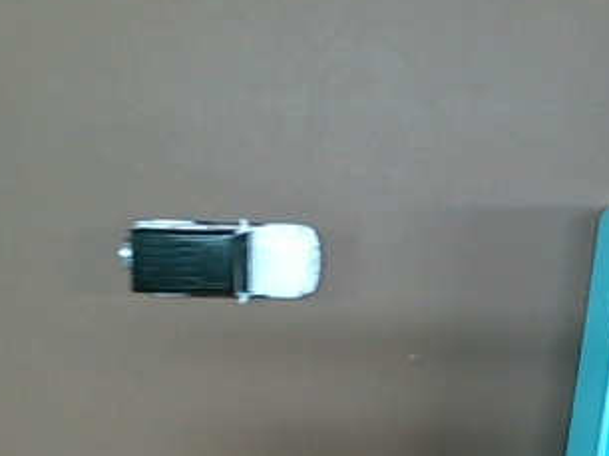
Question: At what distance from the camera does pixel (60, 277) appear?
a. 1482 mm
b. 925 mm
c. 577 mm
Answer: c

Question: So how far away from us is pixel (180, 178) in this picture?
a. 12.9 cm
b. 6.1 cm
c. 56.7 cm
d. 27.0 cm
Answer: c

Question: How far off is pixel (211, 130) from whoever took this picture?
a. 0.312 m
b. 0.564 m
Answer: b

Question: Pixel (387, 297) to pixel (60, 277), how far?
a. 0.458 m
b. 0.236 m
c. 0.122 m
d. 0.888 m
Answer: b

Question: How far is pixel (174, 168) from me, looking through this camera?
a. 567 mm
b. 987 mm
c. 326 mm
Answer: a

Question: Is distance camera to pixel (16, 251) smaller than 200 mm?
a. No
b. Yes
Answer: a

